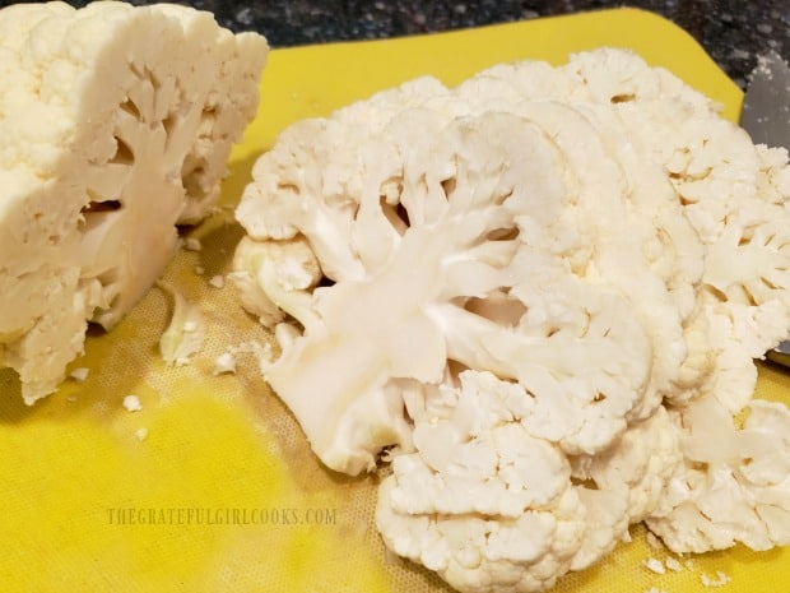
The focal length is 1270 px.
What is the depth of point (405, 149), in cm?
43.0
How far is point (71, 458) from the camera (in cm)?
42.5
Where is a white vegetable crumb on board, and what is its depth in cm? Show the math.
Pixel: (181, 330)
Endpoints: (180, 365), (182, 295)
Apparent span = sqrt((182 - 180)^2 + (365 - 295)^2) = 70 px
Actual span: about 2.5 cm
Distance = focal length * actual span / apparent span = 1270 * 2.5 / 70 = 45.4 cm
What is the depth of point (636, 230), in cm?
40.3
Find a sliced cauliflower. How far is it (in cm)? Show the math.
Pixel: (450, 296)
Endpoints: (240, 285), (630, 307)
Apparent span = sqrt((630 - 240)^2 + (307 - 285)^2) = 391 px
Actual span: about 12.7 cm
Distance = focal length * actual span / apparent span = 1270 * 12.7 / 391 = 41.3 cm
